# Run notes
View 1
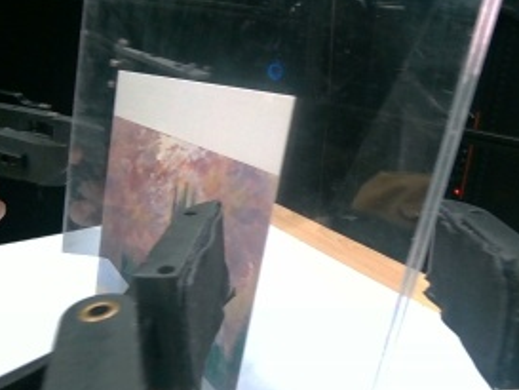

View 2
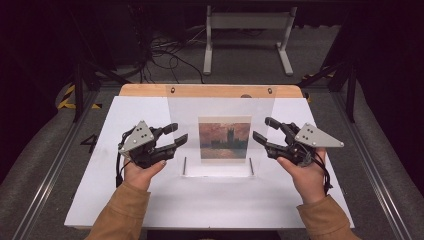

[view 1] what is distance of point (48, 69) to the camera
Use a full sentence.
The camera depth at point (48, 69) is 44.0 in.
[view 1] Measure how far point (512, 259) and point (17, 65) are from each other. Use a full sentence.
Point (17, 65) lies at a distance from point (512, 259) of about 49.7 in.
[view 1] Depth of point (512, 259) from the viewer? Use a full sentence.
The picture puts point (512, 259) at a depth of 2.8 in.
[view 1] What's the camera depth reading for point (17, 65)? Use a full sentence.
In camera coordinates, point (17, 65) has a depth of 43.2 in.
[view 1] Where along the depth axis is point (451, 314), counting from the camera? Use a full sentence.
Point (451, 314) sits 3.6 in from the camera.
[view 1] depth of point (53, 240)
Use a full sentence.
The distance between the camera and point (53, 240) comes out to 21.6 in.
